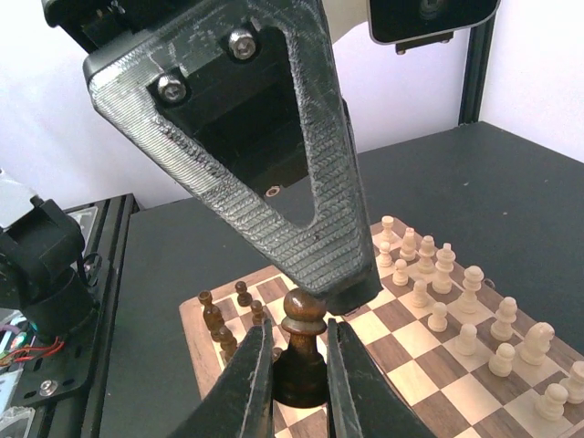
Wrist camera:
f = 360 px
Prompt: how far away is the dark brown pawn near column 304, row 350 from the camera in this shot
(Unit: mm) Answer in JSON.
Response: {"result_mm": 88}

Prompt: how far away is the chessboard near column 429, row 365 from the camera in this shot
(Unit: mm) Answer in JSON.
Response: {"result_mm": 290}

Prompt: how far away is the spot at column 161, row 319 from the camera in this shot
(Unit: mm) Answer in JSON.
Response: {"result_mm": 406}

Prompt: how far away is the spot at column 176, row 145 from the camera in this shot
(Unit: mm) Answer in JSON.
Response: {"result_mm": 86}

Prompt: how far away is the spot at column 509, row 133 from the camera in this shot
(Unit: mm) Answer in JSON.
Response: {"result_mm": 666}

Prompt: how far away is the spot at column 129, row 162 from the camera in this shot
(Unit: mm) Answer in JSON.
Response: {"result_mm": 647}

